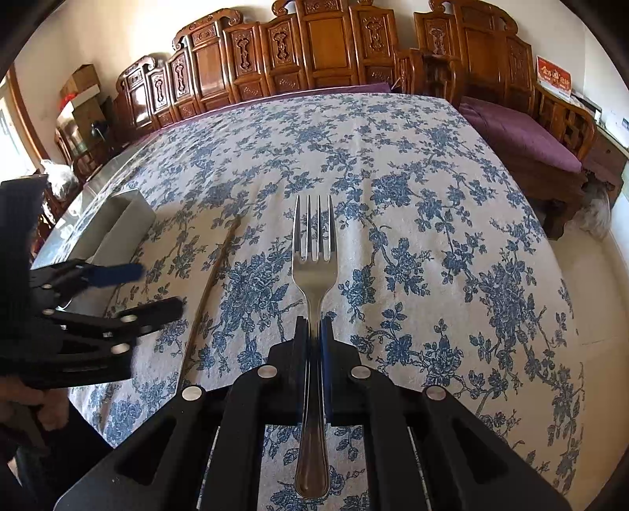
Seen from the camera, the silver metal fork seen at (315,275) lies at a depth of 14.5cm.
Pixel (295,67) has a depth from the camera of 94.8cm.
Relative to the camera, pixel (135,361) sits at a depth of 17.8cm.
